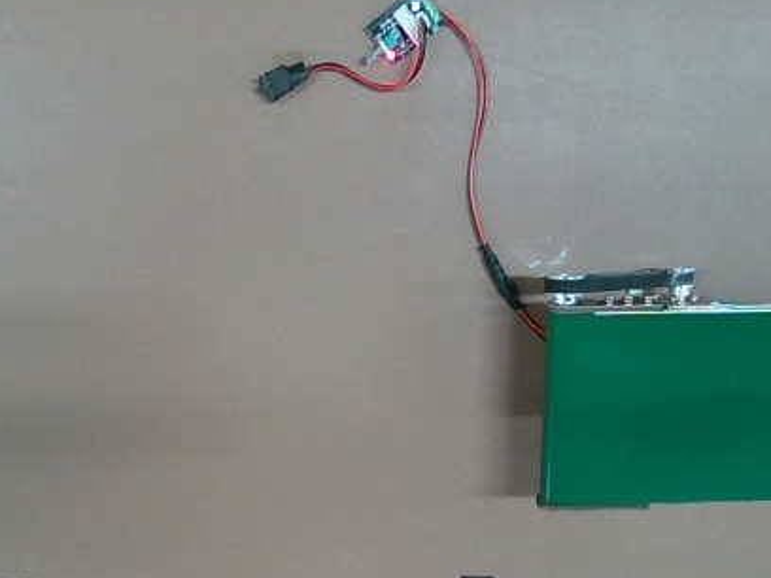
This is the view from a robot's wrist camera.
For a two-finger grasp, how wide is the small circuit board at (411, 19)?
3.5 centimeters.
The small circuit board at (411, 19): how long?
6.1 centimeters.
Let me know the depth of the small circuit board at (411, 19).
54.7 centimeters.
